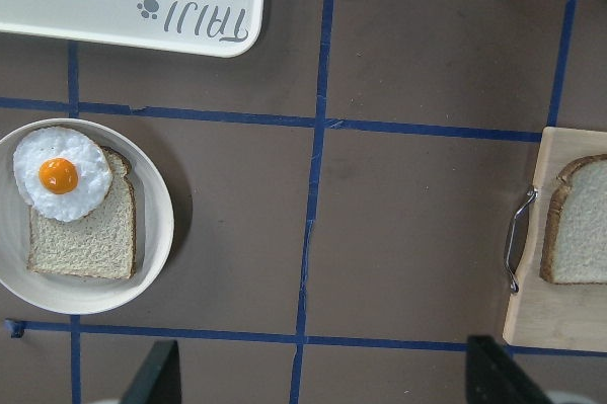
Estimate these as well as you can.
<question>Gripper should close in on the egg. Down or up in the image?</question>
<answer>up</answer>
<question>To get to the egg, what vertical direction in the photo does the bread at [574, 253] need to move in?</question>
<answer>up</answer>
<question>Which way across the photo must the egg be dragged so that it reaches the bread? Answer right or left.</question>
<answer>right</answer>
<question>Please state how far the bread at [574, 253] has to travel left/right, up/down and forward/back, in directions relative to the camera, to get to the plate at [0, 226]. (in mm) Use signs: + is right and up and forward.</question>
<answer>(-585, 29, -6)</answer>
